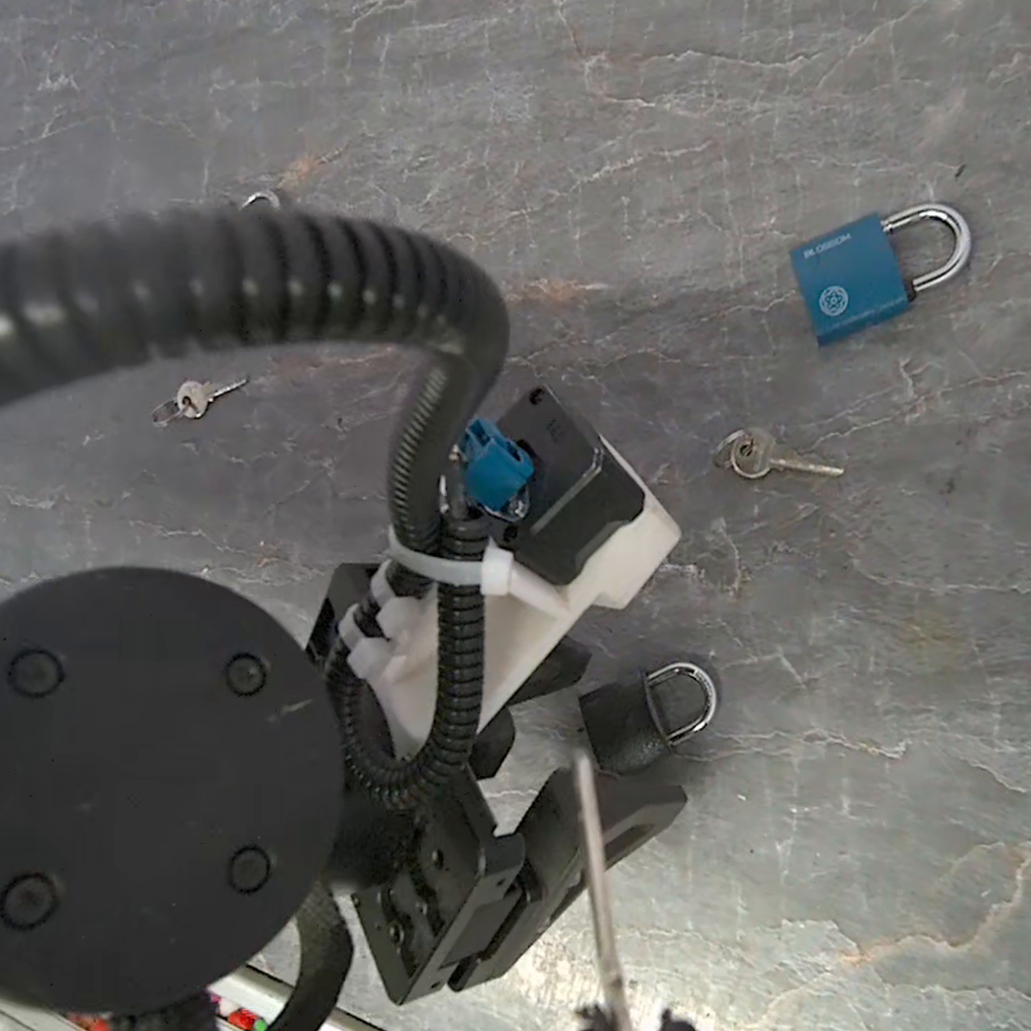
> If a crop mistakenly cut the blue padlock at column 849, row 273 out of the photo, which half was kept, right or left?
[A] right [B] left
[B]
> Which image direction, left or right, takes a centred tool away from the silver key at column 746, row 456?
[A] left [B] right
[A]
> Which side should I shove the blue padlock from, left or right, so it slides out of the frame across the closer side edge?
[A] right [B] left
[B]
